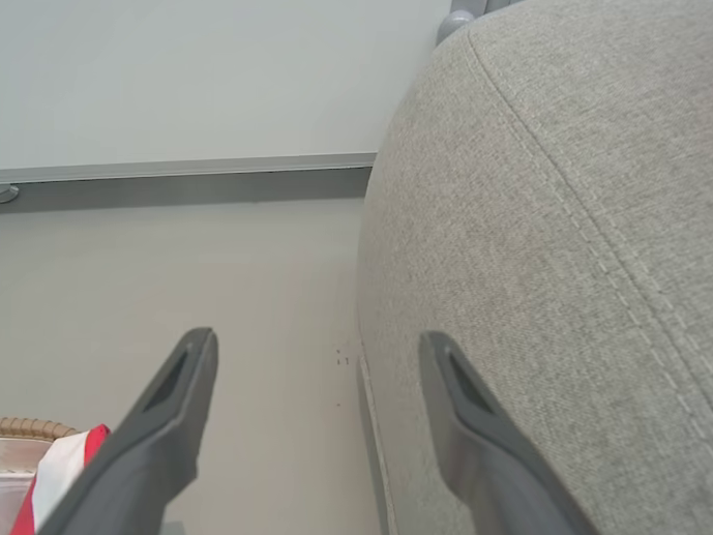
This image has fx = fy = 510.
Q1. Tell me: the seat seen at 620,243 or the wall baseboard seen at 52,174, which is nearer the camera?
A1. The seat.

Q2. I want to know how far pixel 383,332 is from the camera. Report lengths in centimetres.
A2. Approximately 28.4 centimetres.

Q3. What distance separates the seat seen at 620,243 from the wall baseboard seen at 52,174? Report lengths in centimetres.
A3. Approximately 62.3 centimetres.

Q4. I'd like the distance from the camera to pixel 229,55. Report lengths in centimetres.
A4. Approximately 52.4 centimetres.

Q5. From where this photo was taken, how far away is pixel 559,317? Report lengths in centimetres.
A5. Approximately 15.9 centimetres.

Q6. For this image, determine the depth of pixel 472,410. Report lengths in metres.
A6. Approximately 0.085 metres.

